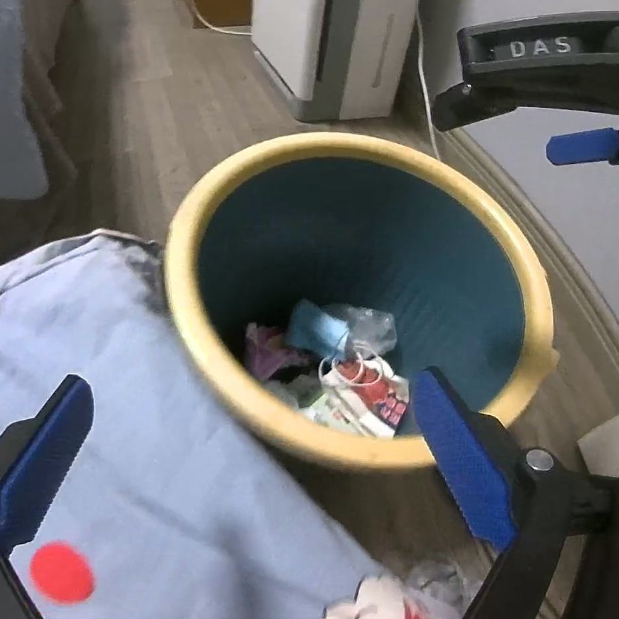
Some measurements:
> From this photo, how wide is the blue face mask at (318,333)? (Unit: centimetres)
About 4.3 cm across.
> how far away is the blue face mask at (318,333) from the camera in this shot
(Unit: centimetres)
Depth: 40.7 cm.
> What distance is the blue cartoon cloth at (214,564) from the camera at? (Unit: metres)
The blue cartoon cloth at (214,564) sits about 0.156 m away.
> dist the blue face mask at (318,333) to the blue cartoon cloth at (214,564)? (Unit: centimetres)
Looks like 27.5 cm.
